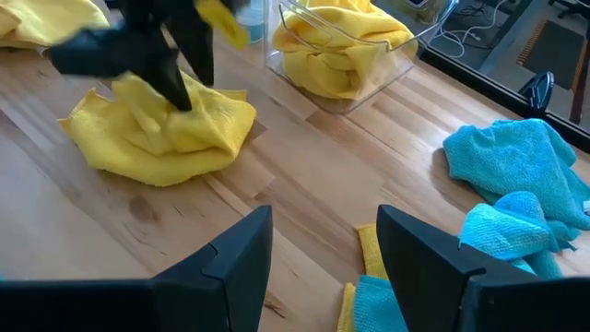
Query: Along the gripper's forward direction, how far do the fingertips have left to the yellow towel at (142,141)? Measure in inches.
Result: approximately 6 in
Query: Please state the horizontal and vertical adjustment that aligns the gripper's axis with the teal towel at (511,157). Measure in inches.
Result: right by 9 in and down by 2 in
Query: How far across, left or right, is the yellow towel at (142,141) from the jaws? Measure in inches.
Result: left by 6 in
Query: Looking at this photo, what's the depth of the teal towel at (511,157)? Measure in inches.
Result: approximately 14 in
